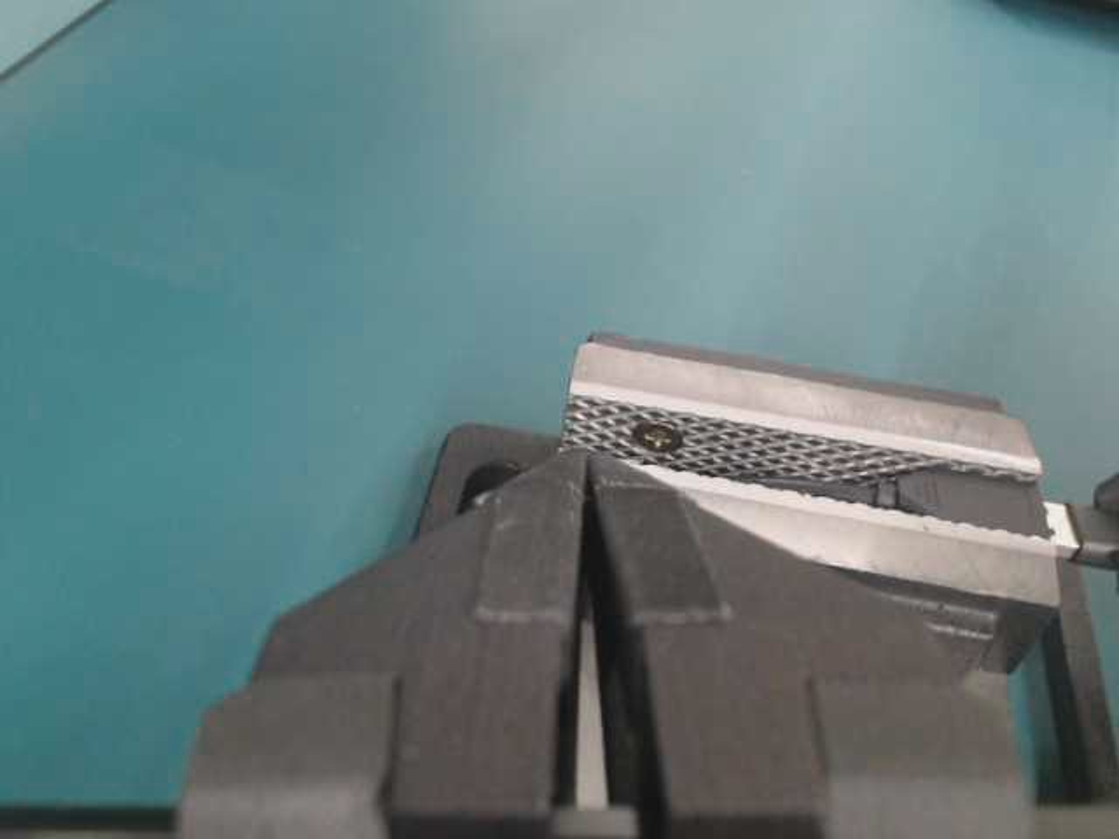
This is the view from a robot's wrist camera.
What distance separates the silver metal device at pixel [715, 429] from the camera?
Around 24.5 centimetres

